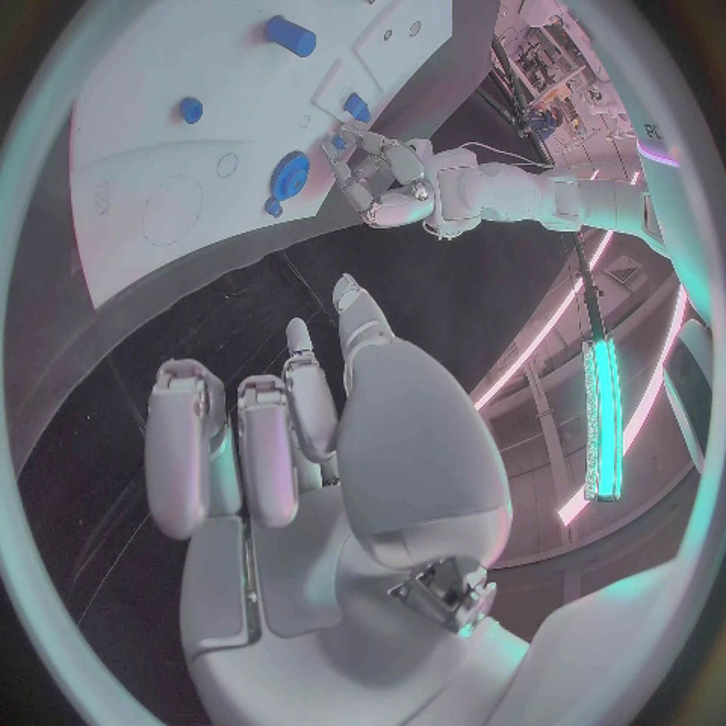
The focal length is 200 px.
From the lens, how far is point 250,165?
162 millimetres

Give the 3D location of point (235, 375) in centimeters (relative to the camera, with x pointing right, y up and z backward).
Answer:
(-43.3, -4.0, -66.0)

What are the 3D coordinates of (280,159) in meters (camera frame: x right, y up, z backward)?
(-0.090, 0.195, -0.190)

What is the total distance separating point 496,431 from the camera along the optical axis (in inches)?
92.24

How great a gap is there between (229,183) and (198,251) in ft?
0.255

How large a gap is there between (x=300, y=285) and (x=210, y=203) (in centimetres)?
85.1

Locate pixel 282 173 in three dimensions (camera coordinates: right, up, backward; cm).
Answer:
(-8.9, 18.4, -19.8)

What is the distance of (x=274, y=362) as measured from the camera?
0.774 meters

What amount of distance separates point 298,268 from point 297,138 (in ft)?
2.614

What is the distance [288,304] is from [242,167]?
2.625ft

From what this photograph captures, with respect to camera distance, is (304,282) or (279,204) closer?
(279,204)

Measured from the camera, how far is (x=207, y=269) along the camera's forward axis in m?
0.231

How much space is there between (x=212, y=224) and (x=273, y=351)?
639mm

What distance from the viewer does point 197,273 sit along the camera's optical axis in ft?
0.701

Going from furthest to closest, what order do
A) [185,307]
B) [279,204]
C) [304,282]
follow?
[304,282] > [185,307] > [279,204]

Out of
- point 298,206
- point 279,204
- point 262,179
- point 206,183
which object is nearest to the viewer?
point 206,183

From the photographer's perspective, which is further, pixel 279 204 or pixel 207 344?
pixel 207 344

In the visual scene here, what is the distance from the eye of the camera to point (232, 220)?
0.661 ft

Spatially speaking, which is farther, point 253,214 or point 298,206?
point 298,206

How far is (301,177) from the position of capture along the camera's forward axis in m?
0.225

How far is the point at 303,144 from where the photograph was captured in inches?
7.73

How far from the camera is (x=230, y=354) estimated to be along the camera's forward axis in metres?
0.679

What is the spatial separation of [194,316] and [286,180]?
69.4 cm
